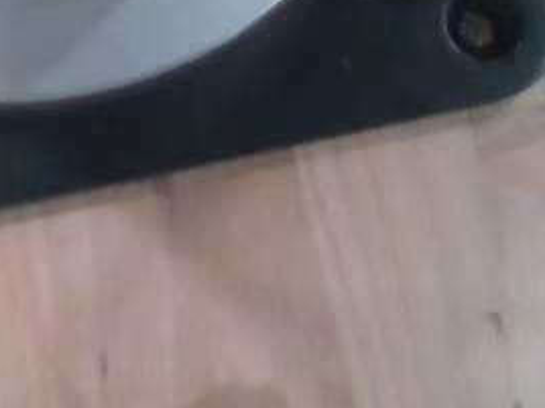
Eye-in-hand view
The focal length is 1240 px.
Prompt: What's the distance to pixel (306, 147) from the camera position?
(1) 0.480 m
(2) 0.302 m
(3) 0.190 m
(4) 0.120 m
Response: (3) 0.190 m

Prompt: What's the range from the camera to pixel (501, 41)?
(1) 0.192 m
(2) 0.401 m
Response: (1) 0.192 m

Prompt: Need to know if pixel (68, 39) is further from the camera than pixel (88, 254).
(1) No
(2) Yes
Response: (1) No

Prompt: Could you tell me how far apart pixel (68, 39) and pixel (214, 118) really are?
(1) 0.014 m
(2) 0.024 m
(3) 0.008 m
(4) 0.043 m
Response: (2) 0.024 m

